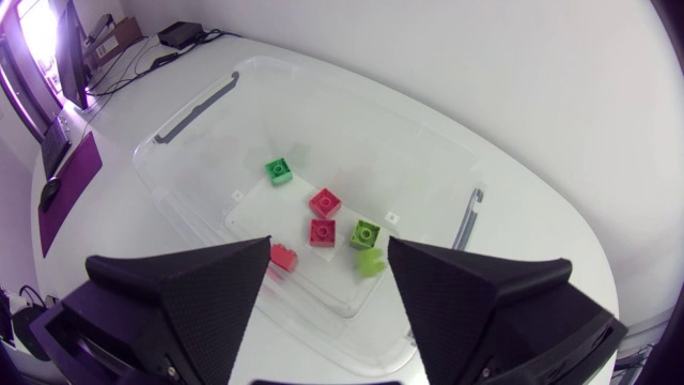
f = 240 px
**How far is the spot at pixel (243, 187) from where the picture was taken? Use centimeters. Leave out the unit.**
34.9

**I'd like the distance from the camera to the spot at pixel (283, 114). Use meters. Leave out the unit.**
0.288

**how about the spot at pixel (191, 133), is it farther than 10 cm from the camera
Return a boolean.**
True

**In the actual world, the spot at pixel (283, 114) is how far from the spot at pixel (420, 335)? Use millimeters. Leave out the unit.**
271

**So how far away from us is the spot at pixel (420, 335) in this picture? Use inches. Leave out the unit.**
2.9

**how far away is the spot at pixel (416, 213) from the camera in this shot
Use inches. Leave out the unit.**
10.4

